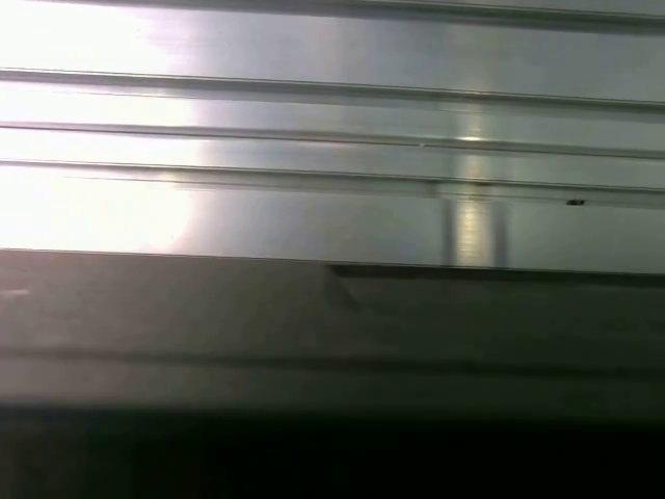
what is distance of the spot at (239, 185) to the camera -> 196mm.
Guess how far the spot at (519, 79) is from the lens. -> 190mm.
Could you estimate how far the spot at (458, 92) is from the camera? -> 190mm.
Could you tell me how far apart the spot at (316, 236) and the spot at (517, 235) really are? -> 99mm.
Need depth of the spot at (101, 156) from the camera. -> 191mm.
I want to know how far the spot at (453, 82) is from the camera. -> 189mm.
